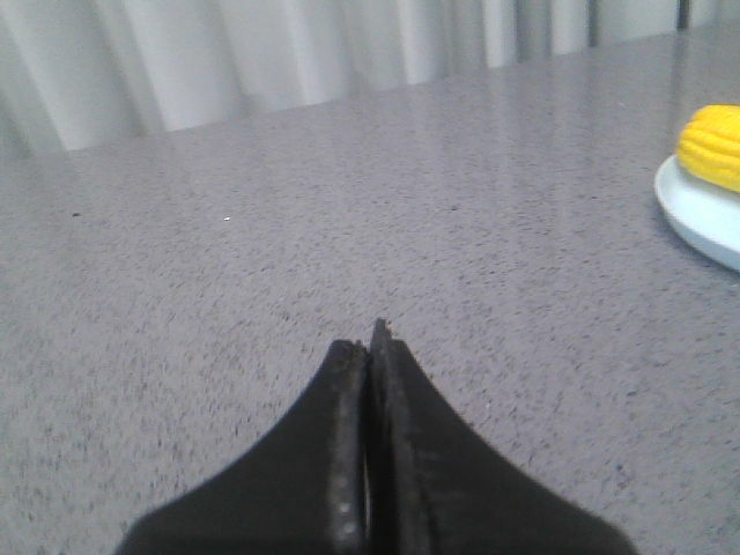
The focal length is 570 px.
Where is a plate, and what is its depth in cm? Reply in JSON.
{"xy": [702, 211], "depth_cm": 35.6}
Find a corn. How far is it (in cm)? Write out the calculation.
Position in the image: (708, 149)
Endpoints: (708, 105), (708, 180)
Size in the image = 180 - 105 = 75 px
Real size ≈ 5.1 cm
Distance from the camera = focal length × real size / size in the image = 570 × 5.1 / 75 = 38.8 cm
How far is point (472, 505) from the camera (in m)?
0.064
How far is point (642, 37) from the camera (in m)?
0.713
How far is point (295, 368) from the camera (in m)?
0.302
